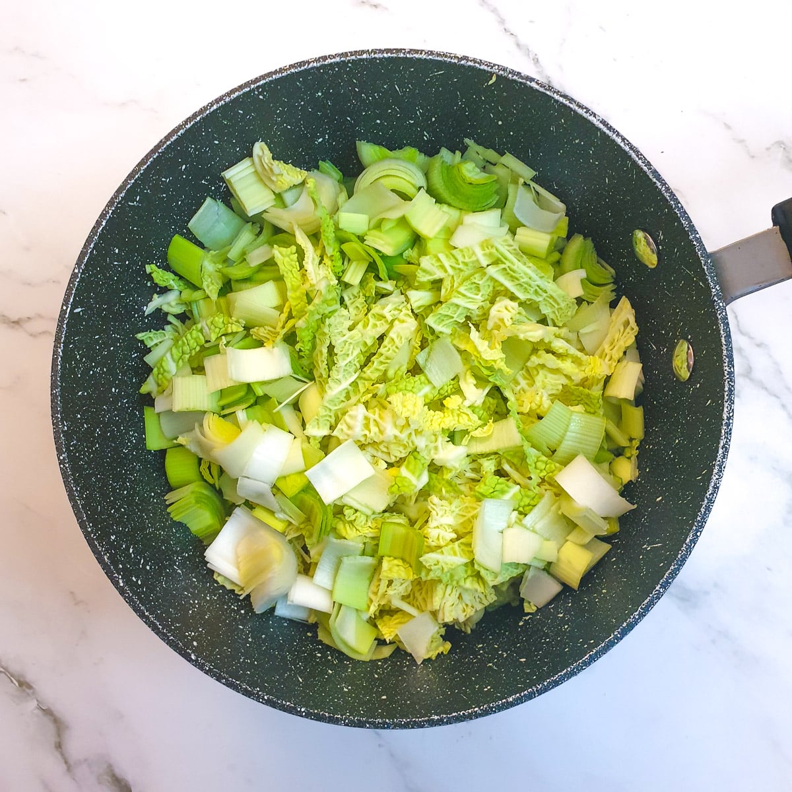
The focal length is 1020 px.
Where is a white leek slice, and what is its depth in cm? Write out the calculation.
Position in the image: (251, 552)
Edge pixels: (217, 535), (296, 574)
Size in pixels = √((296 - 217)² + (574 - 535)²) = 88 px
True size ≈ 3.9 cm
Distance from the camera = focal length · true size / size in pixels = 1020 · 3.9 / 88 = 45.2 cm
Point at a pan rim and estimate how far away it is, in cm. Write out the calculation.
Position in the image: (459, 713)
Edge pixels: (131, 603), (662, 181)
Size in pixels = √((662 - 131)² + (603 - 181)²) = 678 px
True size ≈ 27.7 cm
Distance from the camera = focal length · true size / size in pixels = 1020 · 27.7 / 678 = 41.7 cm
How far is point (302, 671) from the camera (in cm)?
44.8
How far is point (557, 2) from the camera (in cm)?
49.9
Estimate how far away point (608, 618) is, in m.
0.427
